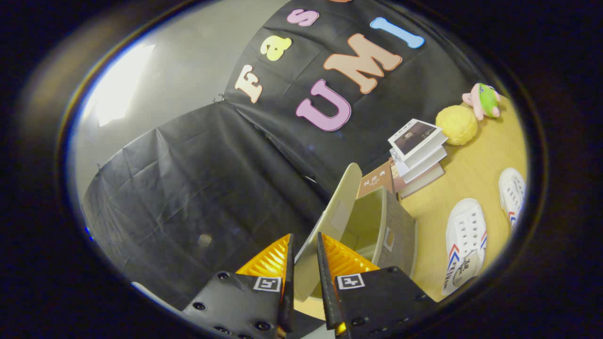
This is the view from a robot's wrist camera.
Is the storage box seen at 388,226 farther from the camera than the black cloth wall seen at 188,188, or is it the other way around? Measured from the camera, the farther of the storage box seen at 388,226 and the black cloth wall seen at 188,188 is the black cloth wall.
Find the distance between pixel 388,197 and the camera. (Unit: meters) The distance from the camera to pixel 388,197 is 0.258 m.
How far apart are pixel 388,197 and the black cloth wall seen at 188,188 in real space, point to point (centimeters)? In the real scene, pixel 388,197 and the black cloth wall seen at 188,188 are separated by 92.0 cm, point to point.
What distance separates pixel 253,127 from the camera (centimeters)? The distance from the camera to pixel 253,127 is 118.0 cm.
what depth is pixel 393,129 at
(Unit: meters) Pixel 393,129 appears at a camera distance of 0.768 m.
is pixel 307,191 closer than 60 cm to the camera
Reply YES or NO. NO
